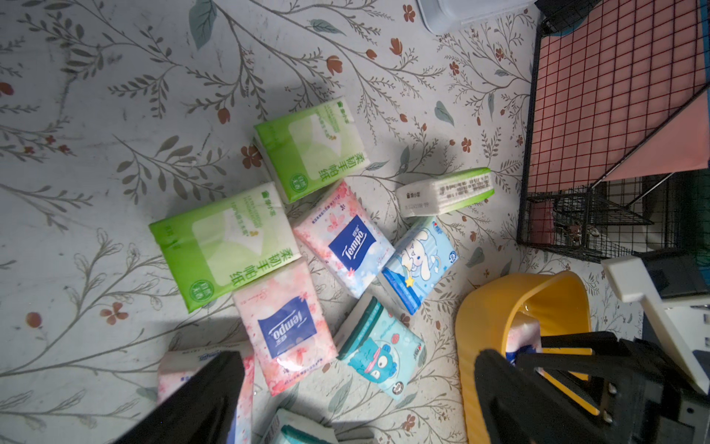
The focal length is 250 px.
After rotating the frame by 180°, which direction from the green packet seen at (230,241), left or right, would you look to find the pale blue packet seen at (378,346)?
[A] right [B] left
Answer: [B] left
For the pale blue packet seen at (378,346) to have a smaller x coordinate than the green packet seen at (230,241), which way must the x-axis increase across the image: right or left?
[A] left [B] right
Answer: [A] left
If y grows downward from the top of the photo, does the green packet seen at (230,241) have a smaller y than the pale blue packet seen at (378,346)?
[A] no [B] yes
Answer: [B] yes
